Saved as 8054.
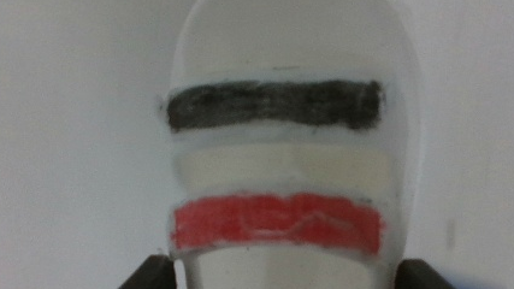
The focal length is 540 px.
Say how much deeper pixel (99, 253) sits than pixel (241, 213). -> It's 13.2 centimetres deeper.
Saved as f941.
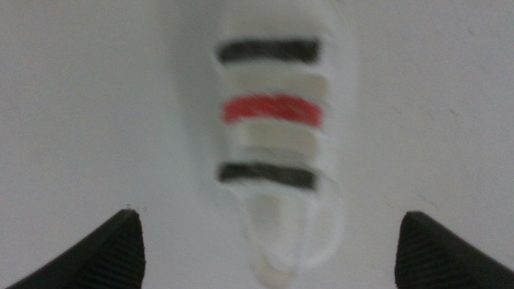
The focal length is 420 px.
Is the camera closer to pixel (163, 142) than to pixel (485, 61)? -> no
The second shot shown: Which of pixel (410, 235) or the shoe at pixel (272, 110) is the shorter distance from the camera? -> That's pixel (410, 235).
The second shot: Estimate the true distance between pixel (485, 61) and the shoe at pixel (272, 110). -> About 8.1 centimetres.
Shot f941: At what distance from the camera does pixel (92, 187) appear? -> Roughly 24.3 centimetres from the viewpoint.
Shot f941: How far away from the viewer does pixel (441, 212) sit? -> About 18.1 centimetres.
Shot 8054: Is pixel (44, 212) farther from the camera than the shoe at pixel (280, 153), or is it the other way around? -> Looks like pixel (44, 212).
